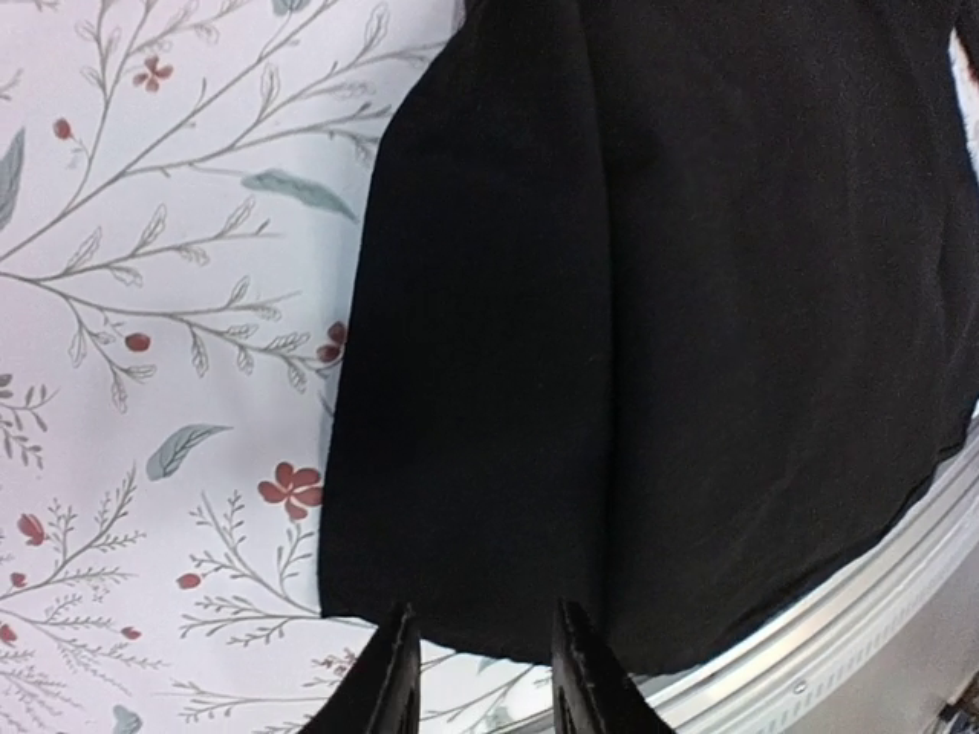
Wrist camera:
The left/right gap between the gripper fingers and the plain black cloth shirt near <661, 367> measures 5.9 cm right.
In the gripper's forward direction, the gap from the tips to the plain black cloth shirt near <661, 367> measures 8.9 cm.
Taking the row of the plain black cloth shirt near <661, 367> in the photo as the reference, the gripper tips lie below it.
